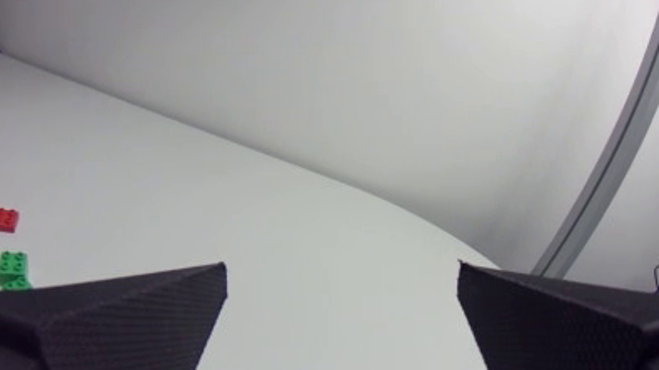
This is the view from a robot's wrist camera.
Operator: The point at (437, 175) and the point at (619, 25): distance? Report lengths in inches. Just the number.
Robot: 24.3
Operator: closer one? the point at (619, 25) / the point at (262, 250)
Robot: point at (262, 250)
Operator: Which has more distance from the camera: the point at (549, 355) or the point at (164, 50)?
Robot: point at (164, 50)
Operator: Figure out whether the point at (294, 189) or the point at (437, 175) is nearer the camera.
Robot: point at (294, 189)
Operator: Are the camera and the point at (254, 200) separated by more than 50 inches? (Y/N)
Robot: N
